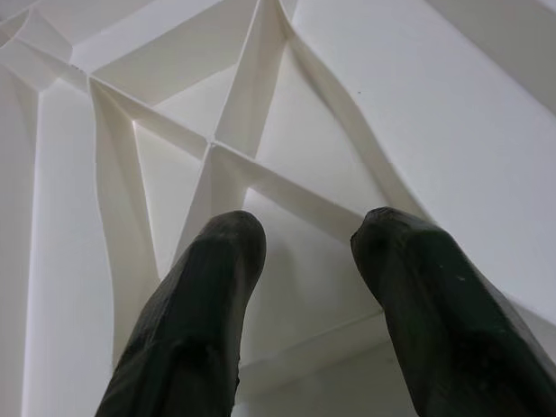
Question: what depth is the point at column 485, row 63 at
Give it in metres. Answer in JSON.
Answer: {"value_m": 0.138}

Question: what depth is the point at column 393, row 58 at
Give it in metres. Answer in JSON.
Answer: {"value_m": 0.150}

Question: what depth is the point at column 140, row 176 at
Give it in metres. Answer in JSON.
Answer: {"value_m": 0.168}

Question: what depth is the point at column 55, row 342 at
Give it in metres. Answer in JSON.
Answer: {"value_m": 0.152}

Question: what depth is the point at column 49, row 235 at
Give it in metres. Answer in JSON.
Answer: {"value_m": 0.176}

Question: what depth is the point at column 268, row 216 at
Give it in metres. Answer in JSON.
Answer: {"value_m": 0.140}

